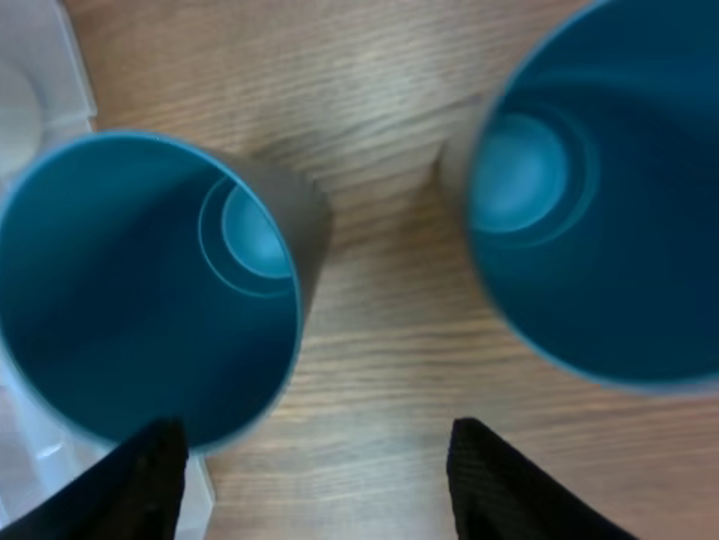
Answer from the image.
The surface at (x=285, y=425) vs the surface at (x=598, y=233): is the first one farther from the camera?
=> Yep
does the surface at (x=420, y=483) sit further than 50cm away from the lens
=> Nope
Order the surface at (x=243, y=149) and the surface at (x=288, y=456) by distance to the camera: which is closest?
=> surface at (x=243, y=149)
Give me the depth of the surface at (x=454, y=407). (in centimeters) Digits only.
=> 30.4
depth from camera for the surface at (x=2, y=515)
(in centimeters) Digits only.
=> 34.2
